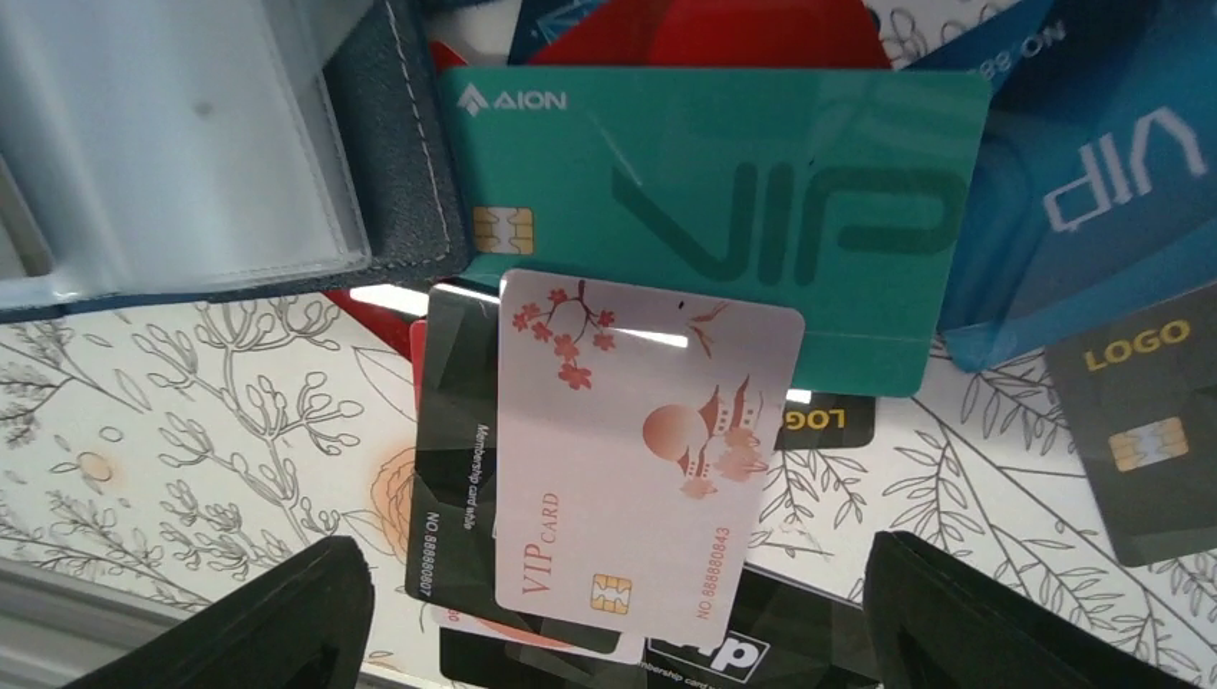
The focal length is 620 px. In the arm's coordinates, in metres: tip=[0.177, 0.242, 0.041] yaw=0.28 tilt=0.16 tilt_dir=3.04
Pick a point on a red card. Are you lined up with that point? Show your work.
Red card: at (640, 32)
Going straight down, the gripper lands at: (647, 464)
Offset right in the image: about -0.001 m
Offset up in the image: about 0.077 m
Image right, in the arm's axes = (cos(yaw), sin(yaw)) = (cos(0.28), sin(0.28)) = (0.961, 0.276)
Image up, in the arm's axes = (-sin(yaw), cos(yaw)) = (-0.276, 0.961)
Move = offset right * image right + offset up * image up = -0.001 * (0.961, 0.276) + 0.077 * (-0.276, 0.961) = (-0.022, 0.074) m
New position = tip + move = (0.177, 0.242) + (-0.022, 0.074) = (0.155, 0.316) m
Distance to move = sqrt((-0.022)^2 + 0.074^2) = 0.077 m
Lined up (within 0.02 m)? 0.077 >= 0.02, so no
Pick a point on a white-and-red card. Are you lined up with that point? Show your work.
White-and-red card: at (645, 372)
Going straight down, the gripper lands at: (647, 464)
Offset right in the image: about -0.001 m
Offset up in the image: about 0.020 m
Image right, in the arm's axes = (cos(yaw), sin(yaw)) = (cos(0.28), sin(0.28)) = (0.961, 0.276)
Image up, in the arm's axes = (-sin(yaw), cos(yaw)) = (-0.276, 0.961)
Move = offset right * image right + offset up * image up = -0.001 * (0.961, 0.276) + 0.020 * (-0.276, 0.961) = (-0.006, 0.019) m
New position = tip + move = (0.177, 0.242) + (-0.006, 0.019) = (0.171, 0.261) m
Distance to move = sqrt((-0.006)^2 + 0.019^2) = 0.01992 m
Lined up (within 0.02 m)? 0.01992 < 0.02, so yes
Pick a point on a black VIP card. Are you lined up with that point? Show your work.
Black VIP card: at (1134, 369)
Going straight down, the gripper lands at: (647, 464)
Offset right in the image: about 0.083 m
Offset up in the image: about 0.022 m
Image right, in the arm's axes = (cos(yaw), sin(yaw)) = (cos(0.28), sin(0.28)) = (0.961, 0.276)
Image up, in the arm's axes = (-sin(yaw), cos(yaw)) = (-0.276, 0.961)
Move = offset right * image right + offset up * image up = 0.083 * (0.961, 0.276) + 0.022 * (-0.276, 0.961) = (0.074, 0.044) m
New position = tip + move = (0.177, 0.242) + (0.074, 0.044) = (0.251, 0.286) m
Distance to move = sqrt(0.074^2 + 0.044^2) = 0.086 m
Lined up (within 0.02 m)? 0.086 >= 0.02, so no
